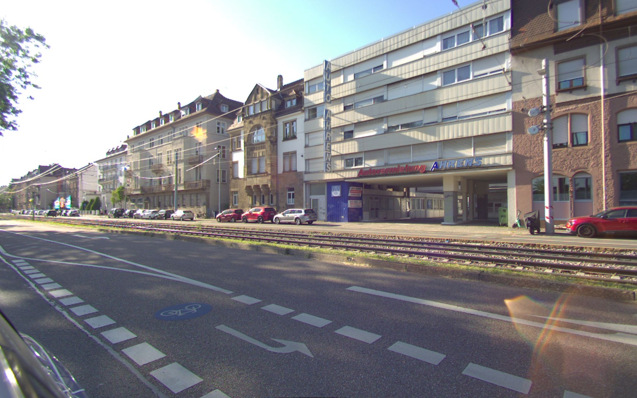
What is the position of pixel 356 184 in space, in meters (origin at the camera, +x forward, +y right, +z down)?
(33.22, 4.32, -1.27)

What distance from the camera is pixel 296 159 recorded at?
3654cm

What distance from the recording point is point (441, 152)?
85.3ft

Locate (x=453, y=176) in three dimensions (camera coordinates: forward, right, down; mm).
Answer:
(26820, 11364, -1689)

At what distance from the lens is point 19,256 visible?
31.8ft

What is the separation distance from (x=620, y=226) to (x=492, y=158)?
892cm

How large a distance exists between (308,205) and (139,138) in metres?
46.8

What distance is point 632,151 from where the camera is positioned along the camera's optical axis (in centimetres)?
1866

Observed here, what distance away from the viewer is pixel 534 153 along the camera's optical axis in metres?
21.8

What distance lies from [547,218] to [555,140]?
19.2ft

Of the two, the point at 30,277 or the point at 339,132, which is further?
the point at 339,132

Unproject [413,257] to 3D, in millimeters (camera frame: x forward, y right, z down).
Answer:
(10731, 3228, 1883)

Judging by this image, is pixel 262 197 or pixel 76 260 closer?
pixel 76 260

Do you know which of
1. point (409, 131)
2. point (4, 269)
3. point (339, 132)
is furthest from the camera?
point (339, 132)

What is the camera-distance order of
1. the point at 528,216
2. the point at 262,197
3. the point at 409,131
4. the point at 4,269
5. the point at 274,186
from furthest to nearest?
the point at 262,197
the point at 274,186
the point at 409,131
the point at 528,216
the point at 4,269

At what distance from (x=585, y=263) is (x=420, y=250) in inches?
182

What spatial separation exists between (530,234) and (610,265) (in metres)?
11.1

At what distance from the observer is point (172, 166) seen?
54.5 m

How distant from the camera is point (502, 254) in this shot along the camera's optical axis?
34.5 ft

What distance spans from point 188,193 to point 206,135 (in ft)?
31.7

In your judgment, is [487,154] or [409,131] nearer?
[487,154]

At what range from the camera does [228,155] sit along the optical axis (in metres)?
52.3

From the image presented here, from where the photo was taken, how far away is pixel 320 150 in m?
34.1
